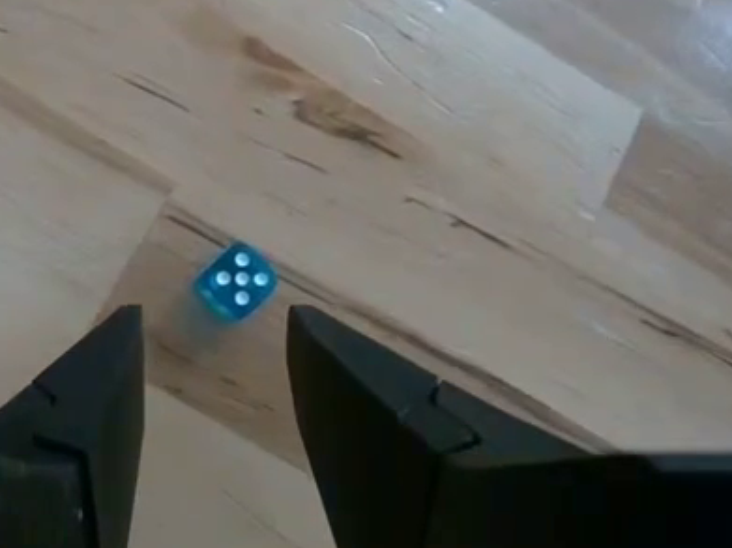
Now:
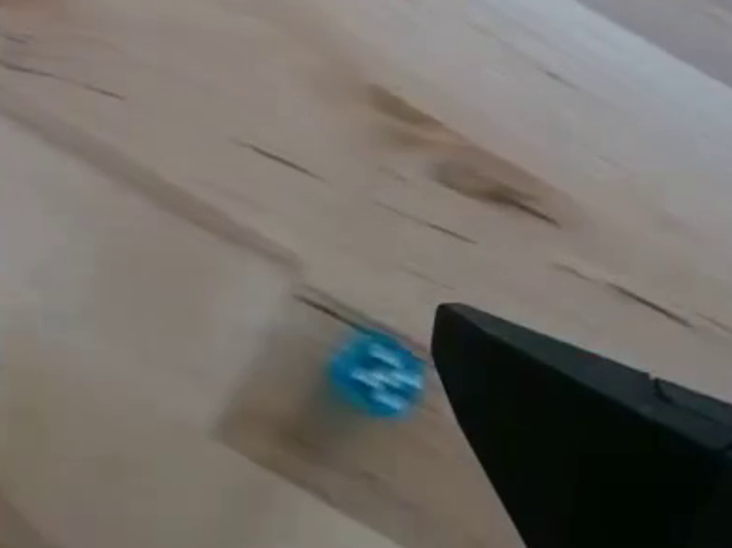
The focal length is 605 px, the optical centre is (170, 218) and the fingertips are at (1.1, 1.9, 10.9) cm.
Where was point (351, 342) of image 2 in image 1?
[214, 259]
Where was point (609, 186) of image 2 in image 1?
[447, 128]
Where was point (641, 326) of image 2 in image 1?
[471, 249]
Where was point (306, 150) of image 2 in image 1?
[182, 87]
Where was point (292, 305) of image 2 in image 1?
[164, 225]
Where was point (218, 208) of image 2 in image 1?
[98, 135]
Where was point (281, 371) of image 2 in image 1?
[150, 284]
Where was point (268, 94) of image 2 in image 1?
[150, 38]
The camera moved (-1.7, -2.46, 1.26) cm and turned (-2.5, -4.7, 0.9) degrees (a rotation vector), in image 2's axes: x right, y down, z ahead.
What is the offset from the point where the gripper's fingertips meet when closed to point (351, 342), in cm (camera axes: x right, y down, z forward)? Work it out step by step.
In image 1: (214, 259)
Lens distortion: small
Without the rotation = (214, 259) rotated by (2.5, 4.7, -0.9) degrees = (265, 232)
Shift in y = 232 - 342 = -110 px
Pixels from centre = 232 - 218 = 14 px
Depth = (focal length × move down - pixels from centre × move ahead) / shift = (605 × (-2.46) - 14 × 1.26) / (-110) = (-1488.3 - 17.64) / (-110) = -1505.94 / (-110) = 13.7 cm
Right of the camera = (x - centre x) × depth / focal length = (351 - 170) × 13.7 / 605 = 4.1 cm
Down from the camera = (y - centre y) × depth / focal length = (342 - 218) × 13.7 / 605 = 2.8 cm
Offset = (right, down, depth) - fingertips = (4.1, 2.8, 13.7) - (1.1, 1.9, 10.9) = (3.0, 0.9, 2.8) cm
Would closing now pinch that exact spot? no
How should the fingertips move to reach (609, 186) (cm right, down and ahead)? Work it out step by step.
In image 1: (447, 128)
Lens distortion: small
Without the rotation = (447, 128) rotated by (2.5, 4.7, -0.9) degrees = (510, 91)
Shift in x = 510 - 609 = -99 px
Pixels from centre = 510 - 170 = 340 px
Depth = (focal length × move right - pixels from centre × move ahead) / shift = (605 × (-1.7) - 340 × 1.26) / (-99) = (-1028.5 - 428.4) / (-99) = -1456.9 / (-99) = 14.7 cm
Right of the camera = (x - centre x) × depth / focal length = (609 - 170) × 14.7 / 605 = 10.7 cm
Down from the camera = (y - centre y) × depth / focal length = (186 - 218) × 14.7 / 605 = -0.8 cm
Offset = (right, down, depth) - fingertips = (10.7, -0.8, 14.7) - (1.1, 1.9, 10.9) = (9.6, -2.7, 3.8) cm
Would closing now pinch that exact spot? no
